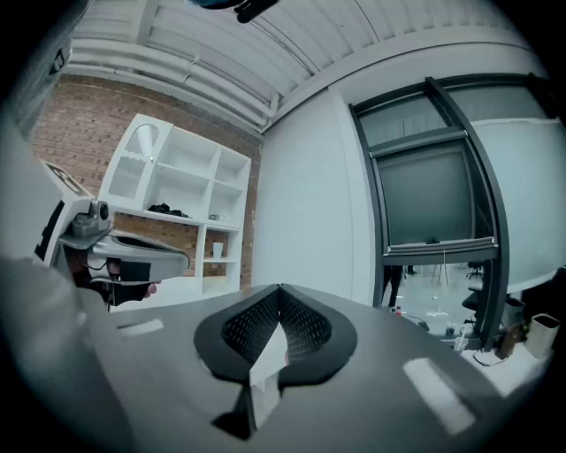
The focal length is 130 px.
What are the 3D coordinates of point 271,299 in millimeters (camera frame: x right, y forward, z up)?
(-8, 95, -59)

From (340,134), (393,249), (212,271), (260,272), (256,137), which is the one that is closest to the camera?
(393,249)

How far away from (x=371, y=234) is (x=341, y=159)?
560mm

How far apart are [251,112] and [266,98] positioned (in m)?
0.43

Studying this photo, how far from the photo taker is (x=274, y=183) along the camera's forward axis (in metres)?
1.37

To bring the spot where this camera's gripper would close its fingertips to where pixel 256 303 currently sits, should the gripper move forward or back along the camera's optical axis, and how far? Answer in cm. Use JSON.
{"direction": "back", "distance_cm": 2.9}

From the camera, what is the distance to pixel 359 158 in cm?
76.1

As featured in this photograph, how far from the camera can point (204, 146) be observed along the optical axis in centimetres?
94.1

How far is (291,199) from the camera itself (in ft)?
3.81

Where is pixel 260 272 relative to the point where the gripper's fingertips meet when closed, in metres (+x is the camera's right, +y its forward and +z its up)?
(-0.222, 1.202, -0.444)

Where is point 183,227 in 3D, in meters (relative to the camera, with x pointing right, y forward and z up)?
(-0.846, 0.987, -0.039)

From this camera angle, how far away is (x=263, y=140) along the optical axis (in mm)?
1713

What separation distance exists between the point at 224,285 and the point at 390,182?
162.4 cm

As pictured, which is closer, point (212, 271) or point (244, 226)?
point (212, 271)

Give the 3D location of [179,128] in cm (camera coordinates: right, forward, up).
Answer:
(-77.1, 72.8, 70.9)

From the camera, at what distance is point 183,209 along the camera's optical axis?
94.1 cm

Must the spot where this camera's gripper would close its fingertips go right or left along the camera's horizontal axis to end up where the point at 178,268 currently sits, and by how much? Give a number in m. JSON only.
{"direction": "left", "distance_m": 0.109}

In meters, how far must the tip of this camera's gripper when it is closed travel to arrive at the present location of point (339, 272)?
0.79

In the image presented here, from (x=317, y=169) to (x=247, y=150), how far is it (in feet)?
3.32

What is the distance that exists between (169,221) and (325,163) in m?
1.34

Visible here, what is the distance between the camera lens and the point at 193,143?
0.89m

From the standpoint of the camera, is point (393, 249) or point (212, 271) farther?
point (212, 271)

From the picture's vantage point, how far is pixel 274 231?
49.09 inches

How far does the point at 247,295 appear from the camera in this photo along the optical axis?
0.09m

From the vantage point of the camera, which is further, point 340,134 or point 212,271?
point 212,271

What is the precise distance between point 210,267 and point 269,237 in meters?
0.62

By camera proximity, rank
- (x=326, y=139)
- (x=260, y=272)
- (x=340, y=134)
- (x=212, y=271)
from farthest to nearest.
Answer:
(x=260, y=272)
(x=212, y=271)
(x=326, y=139)
(x=340, y=134)
